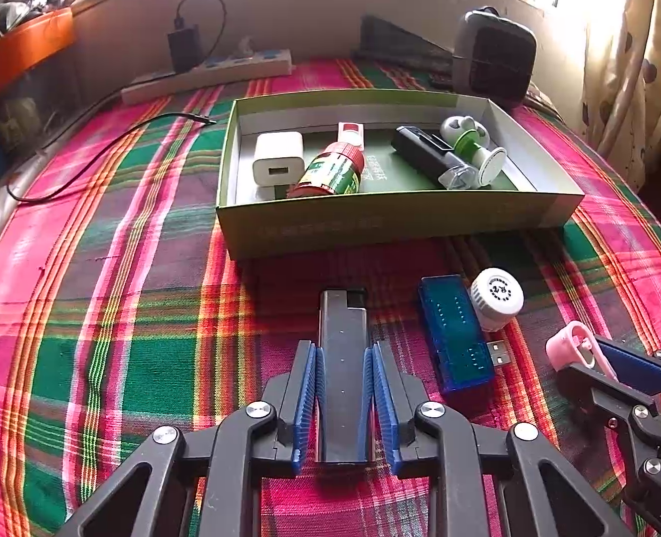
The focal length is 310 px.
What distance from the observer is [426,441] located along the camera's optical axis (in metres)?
0.07

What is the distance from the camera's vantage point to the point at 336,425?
0.334 feet

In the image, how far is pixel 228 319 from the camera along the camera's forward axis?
0.14m

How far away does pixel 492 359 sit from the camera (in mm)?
114

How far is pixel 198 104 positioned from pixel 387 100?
0.725 feet

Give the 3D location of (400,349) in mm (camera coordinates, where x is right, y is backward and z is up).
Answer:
(31, -132, -36)

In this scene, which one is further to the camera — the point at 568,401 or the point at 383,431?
the point at 568,401

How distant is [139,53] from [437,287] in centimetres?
58.4

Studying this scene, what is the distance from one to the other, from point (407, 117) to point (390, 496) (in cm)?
28.1

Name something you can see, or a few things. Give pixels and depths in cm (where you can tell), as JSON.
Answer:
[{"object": "curtain", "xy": [643, 56]}, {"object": "white charger", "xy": [278, 159], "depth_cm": 18.1}, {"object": "white power strip", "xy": [212, 74], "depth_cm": 34.1}, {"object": "dark speaker", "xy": [495, 56], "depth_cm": 28.4}, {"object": "blue USB stick", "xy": [455, 332], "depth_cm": 12.3}, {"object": "white bottle cap", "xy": [496, 293], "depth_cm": 12.8}]

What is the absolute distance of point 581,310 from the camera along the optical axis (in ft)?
0.47

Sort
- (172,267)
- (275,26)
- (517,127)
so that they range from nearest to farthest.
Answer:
(172,267) < (517,127) < (275,26)

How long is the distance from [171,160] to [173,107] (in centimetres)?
14.9

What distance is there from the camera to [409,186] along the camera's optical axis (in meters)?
0.20

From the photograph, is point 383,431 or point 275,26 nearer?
point 383,431

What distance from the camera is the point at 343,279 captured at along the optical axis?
0.505ft

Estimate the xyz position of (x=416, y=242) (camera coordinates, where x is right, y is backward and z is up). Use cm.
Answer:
(4.9, -17.1, 1.5)

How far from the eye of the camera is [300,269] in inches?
6.16
